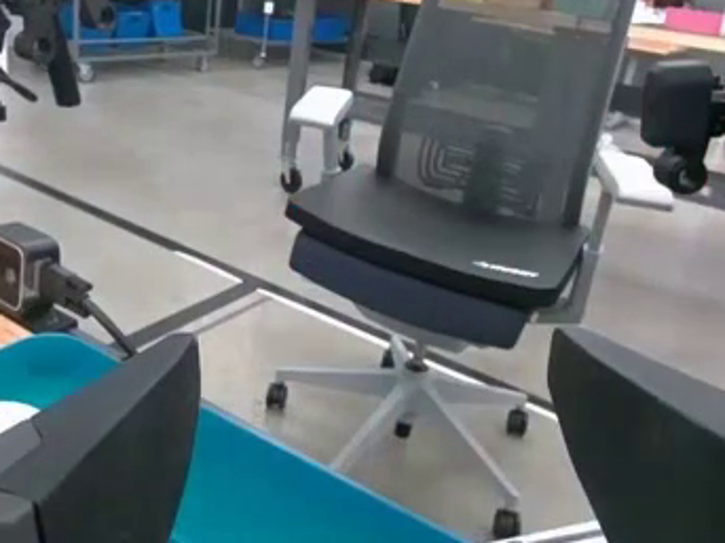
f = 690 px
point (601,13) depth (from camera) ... 112.5cm
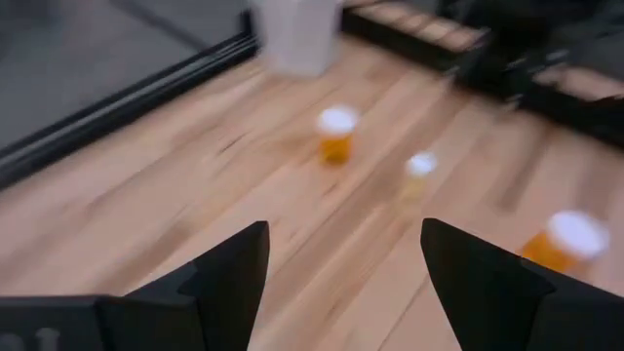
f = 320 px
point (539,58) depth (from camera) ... 49.5cm
